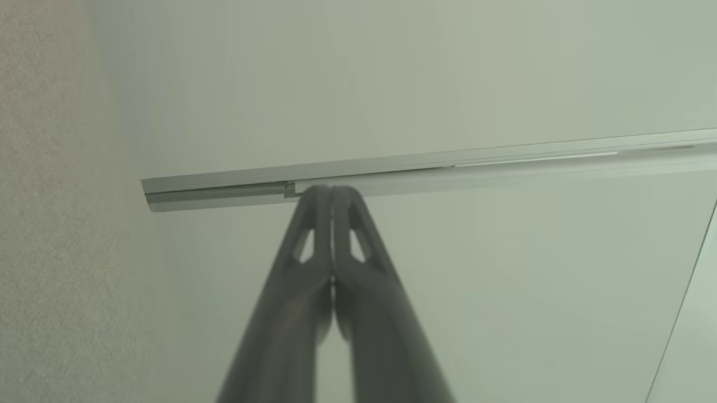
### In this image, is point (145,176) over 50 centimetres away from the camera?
yes

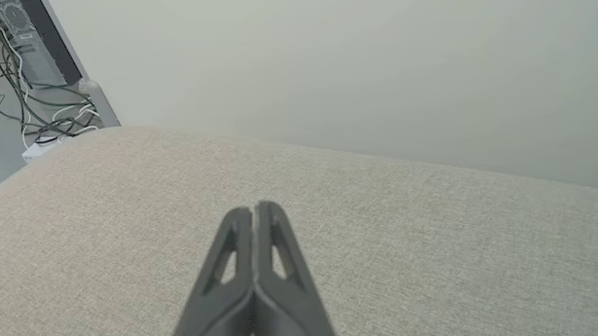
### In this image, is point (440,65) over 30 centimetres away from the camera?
yes

